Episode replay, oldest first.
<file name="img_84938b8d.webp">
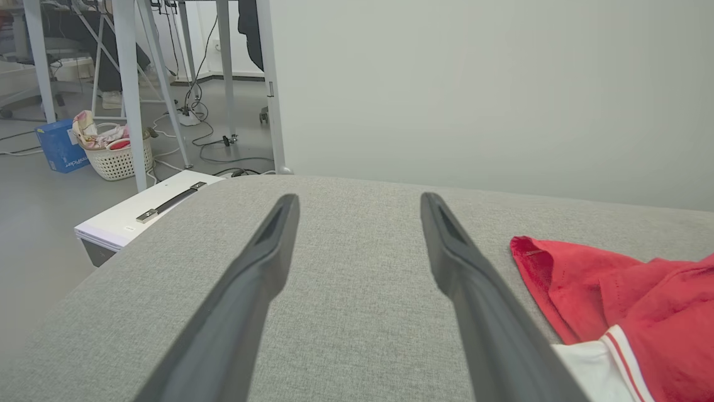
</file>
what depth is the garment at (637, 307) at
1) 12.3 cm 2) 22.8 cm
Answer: 2)
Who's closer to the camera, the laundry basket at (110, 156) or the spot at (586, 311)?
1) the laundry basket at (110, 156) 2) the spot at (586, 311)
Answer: 2)
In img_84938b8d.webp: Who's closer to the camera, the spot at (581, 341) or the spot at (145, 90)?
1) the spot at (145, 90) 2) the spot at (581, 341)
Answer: 2)
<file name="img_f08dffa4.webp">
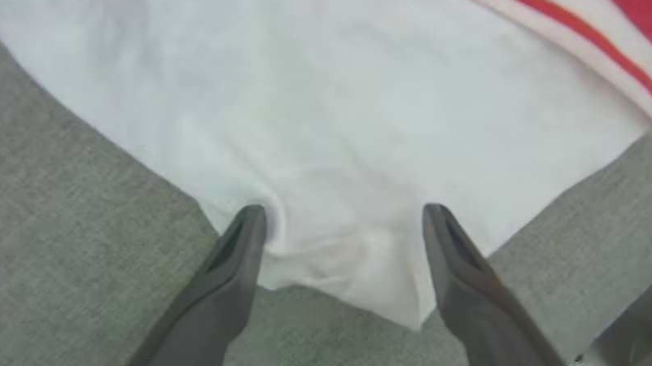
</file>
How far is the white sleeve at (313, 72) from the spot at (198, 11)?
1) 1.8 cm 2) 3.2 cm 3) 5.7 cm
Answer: 2)
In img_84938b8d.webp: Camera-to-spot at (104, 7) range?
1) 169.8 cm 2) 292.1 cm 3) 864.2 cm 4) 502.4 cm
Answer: 1)
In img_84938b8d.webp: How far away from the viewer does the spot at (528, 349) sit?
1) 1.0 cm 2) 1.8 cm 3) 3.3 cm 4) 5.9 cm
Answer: 4)
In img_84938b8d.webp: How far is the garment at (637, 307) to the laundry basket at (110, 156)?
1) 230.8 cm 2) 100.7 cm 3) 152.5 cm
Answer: 3)
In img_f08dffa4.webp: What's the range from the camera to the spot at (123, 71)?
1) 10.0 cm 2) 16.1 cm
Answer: 1)
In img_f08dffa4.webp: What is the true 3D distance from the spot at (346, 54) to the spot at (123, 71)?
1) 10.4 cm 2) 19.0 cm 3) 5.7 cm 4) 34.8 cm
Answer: 3)
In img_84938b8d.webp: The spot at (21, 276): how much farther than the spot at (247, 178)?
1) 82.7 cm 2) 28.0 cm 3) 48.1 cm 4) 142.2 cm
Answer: 2)
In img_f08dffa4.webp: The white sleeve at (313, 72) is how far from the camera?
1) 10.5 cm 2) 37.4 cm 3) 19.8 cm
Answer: 1)
